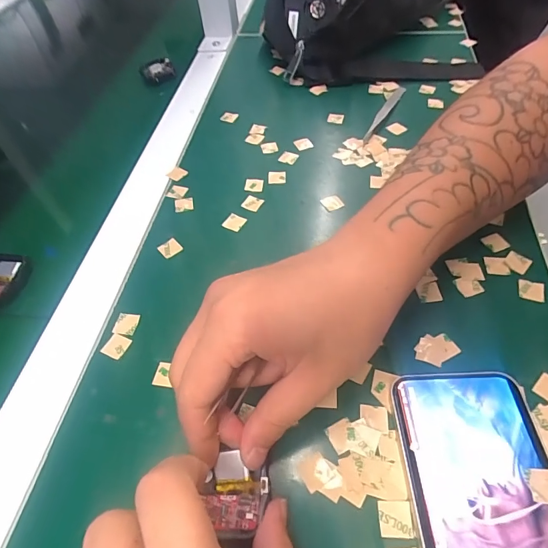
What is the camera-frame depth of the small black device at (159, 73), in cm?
49.8
